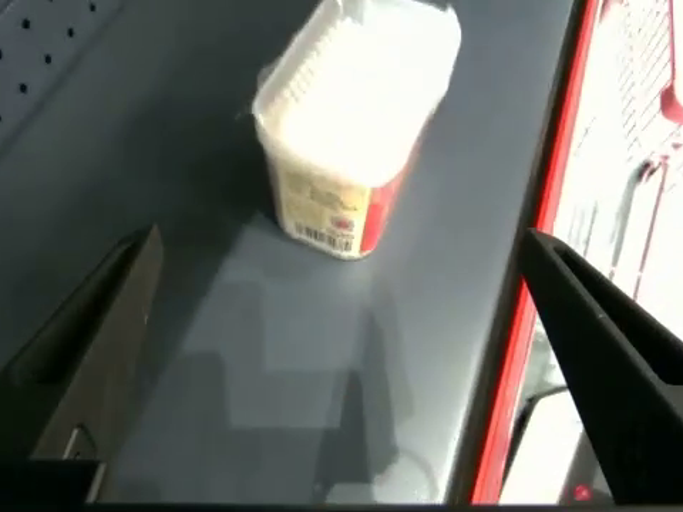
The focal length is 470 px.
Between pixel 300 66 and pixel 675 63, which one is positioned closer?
pixel 300 66

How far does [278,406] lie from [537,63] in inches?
9.94

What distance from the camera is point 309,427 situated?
0.205 meters

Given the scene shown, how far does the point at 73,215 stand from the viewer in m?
0.256

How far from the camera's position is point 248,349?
219 mm

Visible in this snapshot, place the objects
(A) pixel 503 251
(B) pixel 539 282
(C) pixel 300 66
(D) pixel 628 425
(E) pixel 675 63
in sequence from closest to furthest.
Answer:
1. (D) pixel 628 425
2. (B) pixel 539 282
3. (C) pixel 300 66
4. (A) pixel 503 251
5. (E) pixel 675 63

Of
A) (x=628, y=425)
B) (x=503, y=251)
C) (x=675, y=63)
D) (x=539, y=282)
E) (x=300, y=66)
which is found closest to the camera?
(x=628, y=425)

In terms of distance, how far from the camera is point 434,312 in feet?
0.746

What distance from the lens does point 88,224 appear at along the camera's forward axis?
0.253 m

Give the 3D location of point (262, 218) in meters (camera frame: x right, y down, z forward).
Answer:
(-0.043, -0.020, 0.251)

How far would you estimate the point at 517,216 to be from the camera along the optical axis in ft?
0.820

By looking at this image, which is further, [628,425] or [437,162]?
[437,162]

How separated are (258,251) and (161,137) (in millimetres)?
103

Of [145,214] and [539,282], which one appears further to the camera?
[145,214]

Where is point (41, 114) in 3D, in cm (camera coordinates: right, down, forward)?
(-19.1, -9.0, 28.5)

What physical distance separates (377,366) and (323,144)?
4.14 inches

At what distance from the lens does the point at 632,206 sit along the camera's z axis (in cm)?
124.9

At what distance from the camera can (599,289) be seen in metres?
0.111

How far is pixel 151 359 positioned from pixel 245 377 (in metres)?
0.047

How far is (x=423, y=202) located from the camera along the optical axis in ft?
0.835

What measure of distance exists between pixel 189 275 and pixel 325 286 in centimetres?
7.0

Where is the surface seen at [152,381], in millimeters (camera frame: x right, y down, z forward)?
(-88, 59, 213)

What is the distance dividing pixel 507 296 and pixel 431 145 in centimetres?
9.4
